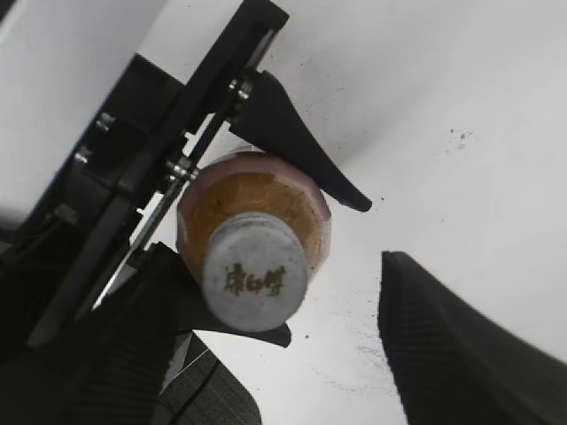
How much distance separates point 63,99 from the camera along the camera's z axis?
0.083m

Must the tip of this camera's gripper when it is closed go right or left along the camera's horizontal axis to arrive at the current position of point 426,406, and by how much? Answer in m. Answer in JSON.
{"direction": "right", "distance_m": 0.030}

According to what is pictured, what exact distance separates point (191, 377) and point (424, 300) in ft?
3.844

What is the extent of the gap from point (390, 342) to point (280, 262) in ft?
0.112

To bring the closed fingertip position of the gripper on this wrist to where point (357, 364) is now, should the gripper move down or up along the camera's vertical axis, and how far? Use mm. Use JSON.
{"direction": "down", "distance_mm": 110}

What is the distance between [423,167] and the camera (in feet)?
1.094

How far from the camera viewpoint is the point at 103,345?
0.249 ft

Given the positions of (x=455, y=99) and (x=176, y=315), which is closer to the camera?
(x=176, y=315)

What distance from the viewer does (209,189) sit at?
0.154m

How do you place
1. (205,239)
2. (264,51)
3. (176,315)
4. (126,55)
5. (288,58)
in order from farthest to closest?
(288,58)
(264,51)
(205,239)
(176,315)
(126,55)

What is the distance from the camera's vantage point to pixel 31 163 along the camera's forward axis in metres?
0.083

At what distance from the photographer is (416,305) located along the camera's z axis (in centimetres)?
9.3

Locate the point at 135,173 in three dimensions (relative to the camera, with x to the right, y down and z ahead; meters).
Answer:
(-0.045, -0.007, 0.130)

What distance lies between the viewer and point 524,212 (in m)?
0.342

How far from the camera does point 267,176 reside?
0.156 metres

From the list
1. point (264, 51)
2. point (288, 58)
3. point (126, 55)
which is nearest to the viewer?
point (126, 55)

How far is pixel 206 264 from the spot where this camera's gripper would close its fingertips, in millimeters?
22

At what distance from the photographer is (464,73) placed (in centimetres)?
32.6

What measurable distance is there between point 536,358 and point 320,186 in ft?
0.375

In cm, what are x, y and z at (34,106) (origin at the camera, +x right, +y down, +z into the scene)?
(-4.6, -1.7, 8.1)

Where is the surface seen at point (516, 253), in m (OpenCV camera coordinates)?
(0.183, 0.045, 0.346)

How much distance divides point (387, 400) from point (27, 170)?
34.9cm

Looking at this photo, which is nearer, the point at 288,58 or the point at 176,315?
the point at 176,315

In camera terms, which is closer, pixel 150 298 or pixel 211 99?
pixel 150 298

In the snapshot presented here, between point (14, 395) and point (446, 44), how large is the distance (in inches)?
13.18

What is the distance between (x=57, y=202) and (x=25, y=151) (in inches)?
2.57

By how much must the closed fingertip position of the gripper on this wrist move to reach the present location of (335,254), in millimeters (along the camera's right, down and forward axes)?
(40, 20, 218)
